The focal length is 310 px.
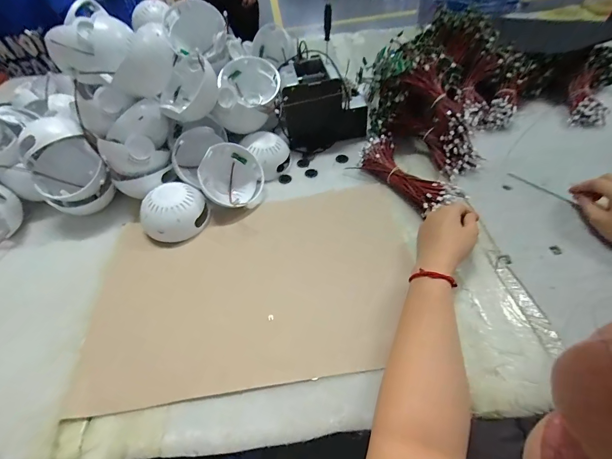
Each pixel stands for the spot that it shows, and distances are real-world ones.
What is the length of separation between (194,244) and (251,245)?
9.5 cm

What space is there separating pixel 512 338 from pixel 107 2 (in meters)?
2.265

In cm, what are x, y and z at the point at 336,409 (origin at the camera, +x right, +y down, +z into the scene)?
(3.5, 20.5, 35.5)

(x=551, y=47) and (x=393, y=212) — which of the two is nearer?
(x=393, y=212)

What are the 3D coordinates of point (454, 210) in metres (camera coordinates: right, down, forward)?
(0.226, -0.029, 0.477)

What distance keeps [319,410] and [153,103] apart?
21.93 inches

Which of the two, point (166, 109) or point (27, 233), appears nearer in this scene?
point (166, 109)

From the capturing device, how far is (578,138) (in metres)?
0.689

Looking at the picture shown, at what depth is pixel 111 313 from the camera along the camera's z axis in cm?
46.1

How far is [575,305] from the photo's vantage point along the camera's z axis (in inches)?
16.39

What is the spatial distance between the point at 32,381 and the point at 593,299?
0.745 metres

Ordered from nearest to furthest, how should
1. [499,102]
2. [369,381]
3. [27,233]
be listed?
[369,381] < [27,233] < [499,102]

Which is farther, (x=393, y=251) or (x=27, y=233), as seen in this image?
(x=27, y=233)

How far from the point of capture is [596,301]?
0.413 m

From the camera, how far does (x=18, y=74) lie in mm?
1123

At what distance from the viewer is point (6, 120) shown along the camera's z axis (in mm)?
546

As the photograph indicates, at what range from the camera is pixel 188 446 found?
0.349 metres

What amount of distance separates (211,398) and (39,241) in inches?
17.64

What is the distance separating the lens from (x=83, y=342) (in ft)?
1.436

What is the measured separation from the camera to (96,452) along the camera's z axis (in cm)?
35.5

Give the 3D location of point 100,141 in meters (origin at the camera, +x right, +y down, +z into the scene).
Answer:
(-0.340, -0.146, 0.518)

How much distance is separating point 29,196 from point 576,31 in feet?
3.903

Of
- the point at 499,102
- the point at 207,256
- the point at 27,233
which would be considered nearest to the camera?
the point at 207,256
